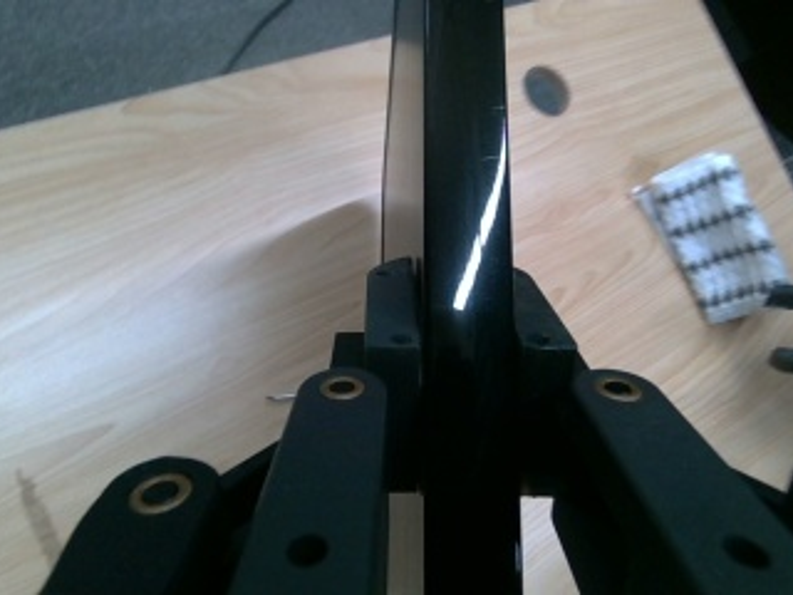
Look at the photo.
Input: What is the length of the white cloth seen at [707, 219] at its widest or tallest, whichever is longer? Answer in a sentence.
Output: Along its longest axis, the white cloth seen at [707, 219] measures 5.4 inches.
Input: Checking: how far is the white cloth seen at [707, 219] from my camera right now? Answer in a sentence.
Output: The picture puts the white cloth seen at [707, 219] at a depth of 18.3 inches.
